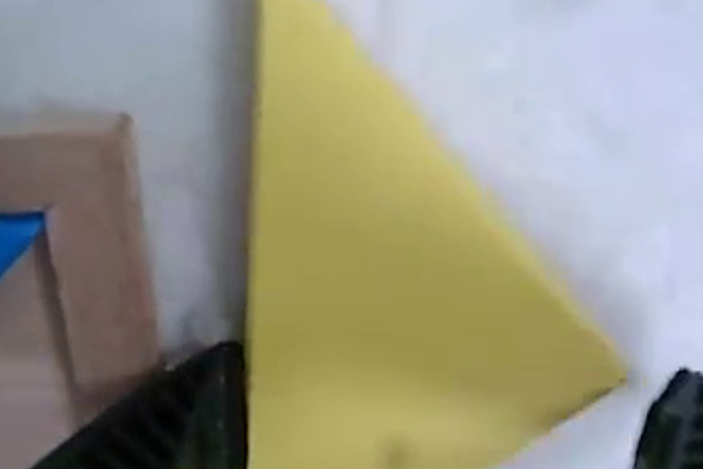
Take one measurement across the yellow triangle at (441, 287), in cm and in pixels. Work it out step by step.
Actual size ≈ 4.2 cm
Edges: (250, 283), (566, 291)
Size in pixels = sqrt((566 - 250)^2 + (291 - 283)^2) = 316 px
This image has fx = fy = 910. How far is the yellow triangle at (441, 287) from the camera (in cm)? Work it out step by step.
Distance = focal length * actual size / size in pixels = 910 * 4.2 / 316 = 12.1 cm
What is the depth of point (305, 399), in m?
0.13
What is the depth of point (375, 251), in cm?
11.8
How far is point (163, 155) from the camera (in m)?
0.12
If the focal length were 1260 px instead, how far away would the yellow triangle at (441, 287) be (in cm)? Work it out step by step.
Distance = focal length * actual size / size in pixels = 1260 * 4.2 / 316 = 16.7 cm
